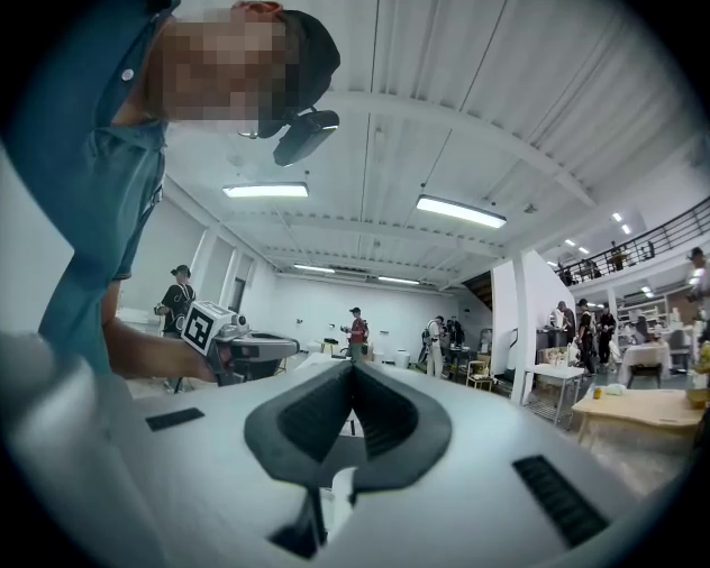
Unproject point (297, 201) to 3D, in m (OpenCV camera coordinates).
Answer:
(-0.856, -1.215, 2.289)

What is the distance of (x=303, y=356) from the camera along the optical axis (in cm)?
443.2

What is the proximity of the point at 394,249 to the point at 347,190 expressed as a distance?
1.845 metres

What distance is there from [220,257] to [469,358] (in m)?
5.645

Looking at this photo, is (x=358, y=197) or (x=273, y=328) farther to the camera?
(x=273, y=328)

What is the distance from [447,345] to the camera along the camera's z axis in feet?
12.200

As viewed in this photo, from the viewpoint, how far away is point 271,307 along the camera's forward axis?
4.833 meters

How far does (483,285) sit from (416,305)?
74.65 inches

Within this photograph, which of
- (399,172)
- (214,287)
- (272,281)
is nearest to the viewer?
(399,172)

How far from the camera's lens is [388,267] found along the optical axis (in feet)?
13.909

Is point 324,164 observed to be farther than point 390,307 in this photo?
No

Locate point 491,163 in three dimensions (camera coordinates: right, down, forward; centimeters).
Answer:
(132.7, -117.7, 116.3)

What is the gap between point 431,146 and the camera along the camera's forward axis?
47.29 inches

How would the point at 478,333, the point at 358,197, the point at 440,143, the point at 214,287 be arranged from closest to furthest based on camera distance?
the point at 440,143, the point at 358,197, the point at 214,287, the point at 478,333

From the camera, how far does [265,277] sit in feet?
15.543

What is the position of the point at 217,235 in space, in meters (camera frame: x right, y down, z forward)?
(-2.719, -0.954, 2.760)

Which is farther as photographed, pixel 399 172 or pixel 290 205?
pixel 290 205

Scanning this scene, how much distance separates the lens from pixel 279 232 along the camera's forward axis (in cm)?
334.0

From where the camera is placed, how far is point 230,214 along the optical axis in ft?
8.730

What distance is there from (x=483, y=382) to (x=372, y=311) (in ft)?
10.267

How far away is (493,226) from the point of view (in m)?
1.630

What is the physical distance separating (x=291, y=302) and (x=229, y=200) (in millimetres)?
3211

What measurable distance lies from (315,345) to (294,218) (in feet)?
10.606
